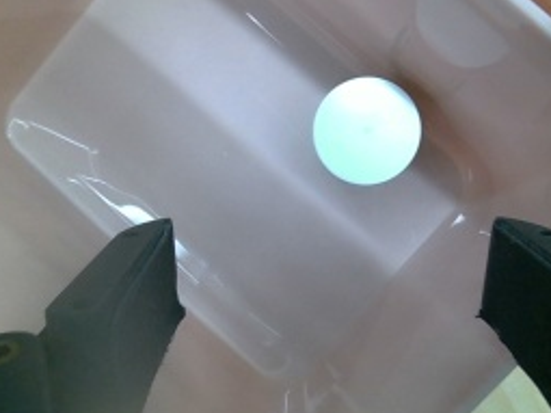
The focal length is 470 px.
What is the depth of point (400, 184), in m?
0.231
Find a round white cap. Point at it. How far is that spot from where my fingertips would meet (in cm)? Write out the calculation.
Where the fingertips would meet: at (326, 247), depth ~ 11.2 cm
Round white cap: at (366, 130), depth ~ 17.6 cm
Ahead = object depth - fingertip depth = 17.6 - 11.2 = 6.4 cm
Right of the fingertips ~ 2.0 cm
Down from the fingertips ~ -4.0 cm
Distance = sqrt(ahead**2 + right**2 + down**2) = sqrt(6.4**2 + 2.0**2 + (-4.0)**2) = 7.8 cm
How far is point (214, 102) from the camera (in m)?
0.236
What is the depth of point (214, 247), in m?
0.241
